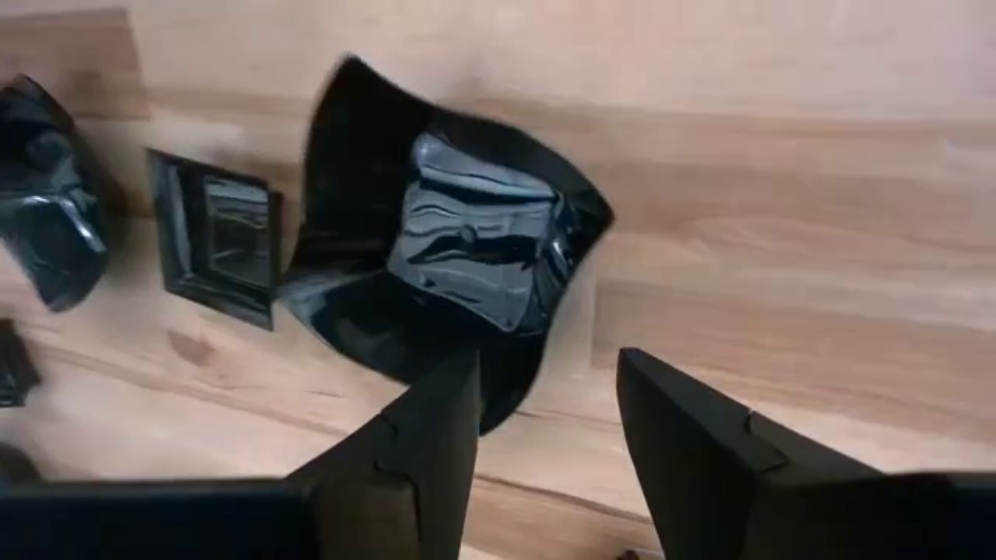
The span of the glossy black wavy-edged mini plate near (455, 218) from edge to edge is 8.2 centimeters.
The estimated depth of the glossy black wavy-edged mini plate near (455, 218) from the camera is 15.5 centimeters.
